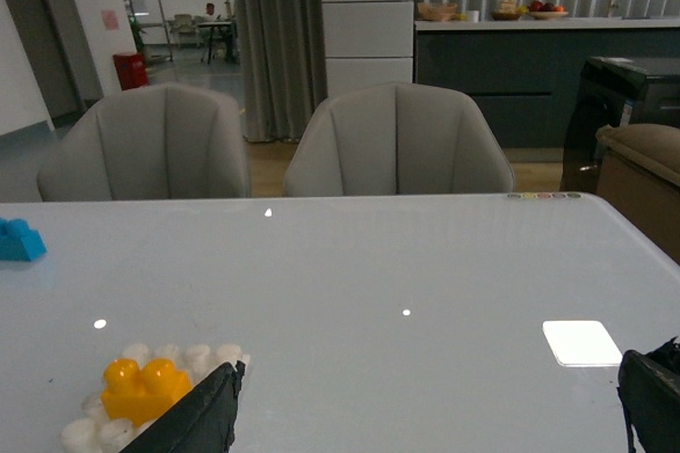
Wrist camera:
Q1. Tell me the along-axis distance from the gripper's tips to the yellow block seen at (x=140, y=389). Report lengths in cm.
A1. 19.7 cm

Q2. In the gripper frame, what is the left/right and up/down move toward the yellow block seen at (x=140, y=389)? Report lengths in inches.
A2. 7.8 in to the left, then 8.2 in down

